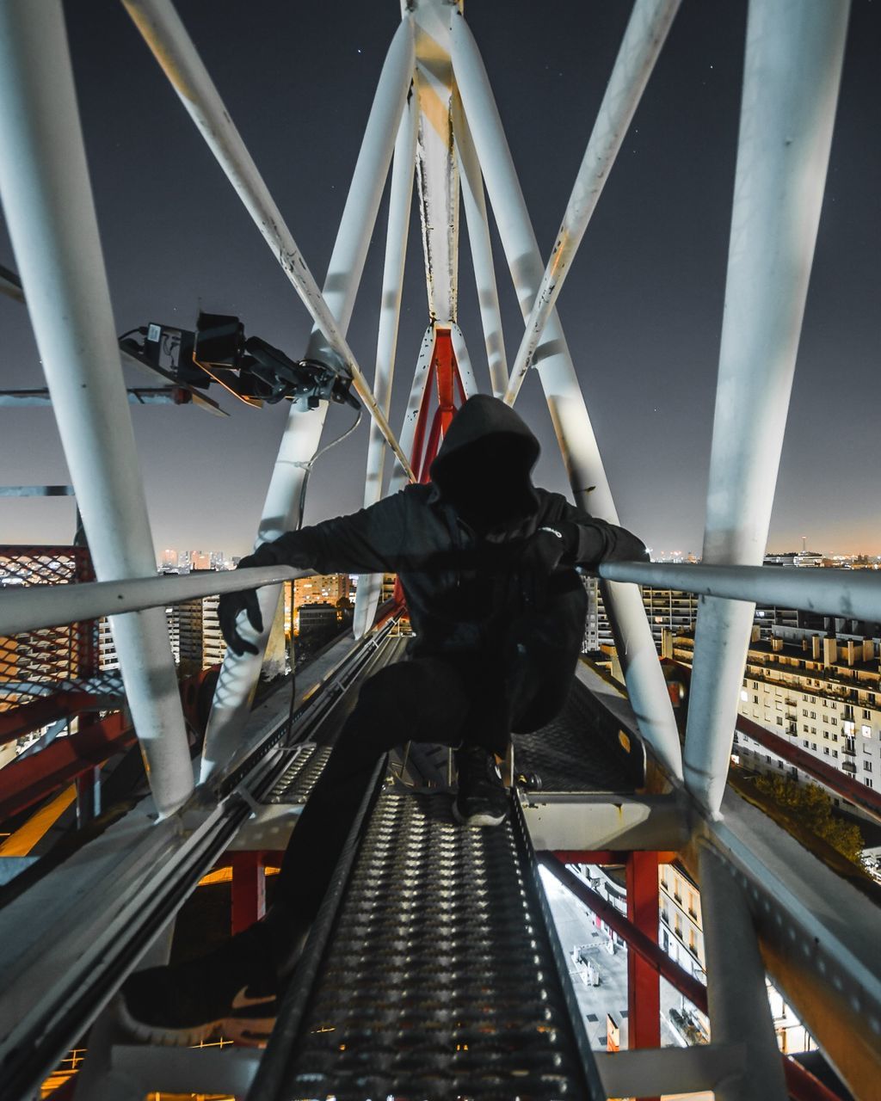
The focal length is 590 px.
> How far from the camera would you say the black sneaker at (205, 997) is?
A: 11.1 inches
B: 35.2 inches
C: 62.7 inches
D: 19.7 inches
B
> Which lies at the greater depth: the black glove at (248, 597) or the person in black hoodie at (429, 695)?
A: the black glove
B: the person in black hoodie
A
> ok so the white steel beam at (562, 396) and pixel (9, 153), which one is further away from the camera in this shot
A: pixel (9, 153)
B: the white steel beam at (562, 396)
B
> Report the depth value at pixel (25, 153).
A: 16.7 inches
B: 35.3 inches
C: 3.7 inches
D: 7.9 inches
B
> please estimate depth for pixel (527, 664)
A: 21.8 inches
B: 46.9 inches
B
> What's the distance from my viewpoint to pixel (803, 95)?
A: 11.3 inches
B: 20.5 inches
C: 67.6 inches
D: 37.2 inches
D
> Estimate how far the person in black hoodie at (429, 695) lies from the black glove at (248, 597) in the physical scene.
A: 9.7 inches
B: 19.9 inches
B
> Measure the black sneaker at (205, 997) to pixel (25, 153), straight line.
A: 180.7 inches
B: 51.6 inches
C: 27.6 inches
D: 96.6 inches
B
